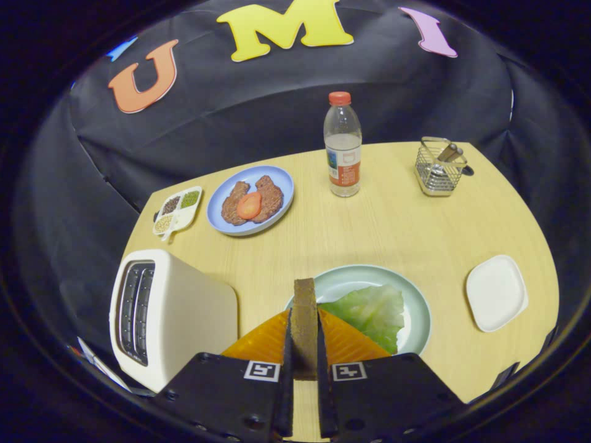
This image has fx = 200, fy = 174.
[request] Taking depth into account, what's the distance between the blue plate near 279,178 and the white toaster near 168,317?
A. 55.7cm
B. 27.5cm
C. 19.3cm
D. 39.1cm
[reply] D
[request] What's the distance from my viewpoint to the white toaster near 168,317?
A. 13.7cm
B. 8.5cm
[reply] A
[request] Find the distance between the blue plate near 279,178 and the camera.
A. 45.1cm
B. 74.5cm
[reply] A
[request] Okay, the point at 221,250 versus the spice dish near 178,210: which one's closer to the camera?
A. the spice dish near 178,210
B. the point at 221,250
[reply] B
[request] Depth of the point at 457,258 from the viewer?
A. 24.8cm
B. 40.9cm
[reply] A
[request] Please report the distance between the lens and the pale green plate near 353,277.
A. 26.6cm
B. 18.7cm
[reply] A
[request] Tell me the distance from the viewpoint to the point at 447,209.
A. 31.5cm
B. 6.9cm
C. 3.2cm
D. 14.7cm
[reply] A
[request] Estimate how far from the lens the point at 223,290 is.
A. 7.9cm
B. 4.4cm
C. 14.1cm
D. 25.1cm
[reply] D
